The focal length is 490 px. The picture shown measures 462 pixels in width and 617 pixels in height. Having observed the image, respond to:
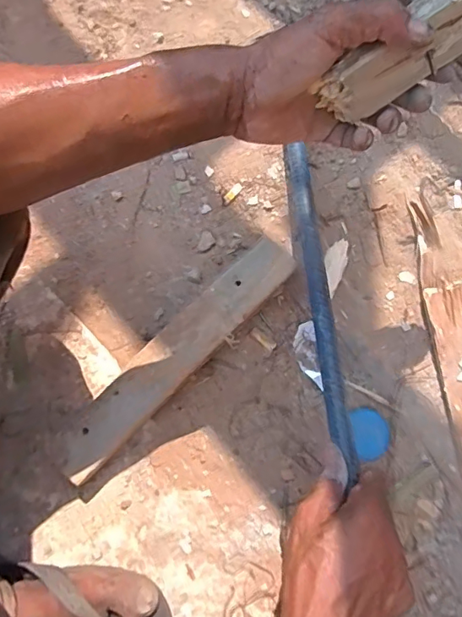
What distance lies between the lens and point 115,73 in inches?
11.05

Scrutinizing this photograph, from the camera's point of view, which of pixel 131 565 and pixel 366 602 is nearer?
pixel 366 602

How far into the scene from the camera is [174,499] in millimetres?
550

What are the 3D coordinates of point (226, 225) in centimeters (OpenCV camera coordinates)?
(-0.4, -10.6, 59.5)

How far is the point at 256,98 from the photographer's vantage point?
293 millimetres

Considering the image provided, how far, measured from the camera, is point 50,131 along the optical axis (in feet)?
0.900

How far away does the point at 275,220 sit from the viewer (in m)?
0.586

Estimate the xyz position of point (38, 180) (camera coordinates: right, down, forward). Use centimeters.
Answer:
(-11.4, -7.8, 29.2)

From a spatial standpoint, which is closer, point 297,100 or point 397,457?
point 297,100

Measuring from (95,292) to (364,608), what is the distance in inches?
16.16

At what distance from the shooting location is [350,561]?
0.358m

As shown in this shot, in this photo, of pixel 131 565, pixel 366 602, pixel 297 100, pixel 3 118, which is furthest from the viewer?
pixel 131 565

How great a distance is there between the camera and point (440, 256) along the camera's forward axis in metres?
0.557

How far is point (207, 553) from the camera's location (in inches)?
21.25

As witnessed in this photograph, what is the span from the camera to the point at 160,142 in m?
0.310

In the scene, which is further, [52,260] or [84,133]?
[52,260]

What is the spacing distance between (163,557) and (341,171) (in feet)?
1.564

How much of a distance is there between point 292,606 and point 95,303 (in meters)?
0.372

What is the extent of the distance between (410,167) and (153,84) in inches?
16.25

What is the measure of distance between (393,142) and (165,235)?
1.031 feet

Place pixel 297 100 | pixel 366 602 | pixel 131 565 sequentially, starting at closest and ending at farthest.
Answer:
pixel 297 100 < pixel 366 602 < pixel 131 565

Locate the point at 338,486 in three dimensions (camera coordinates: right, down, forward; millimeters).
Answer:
(88, 141, 408)

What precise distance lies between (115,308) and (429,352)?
364 millimetres
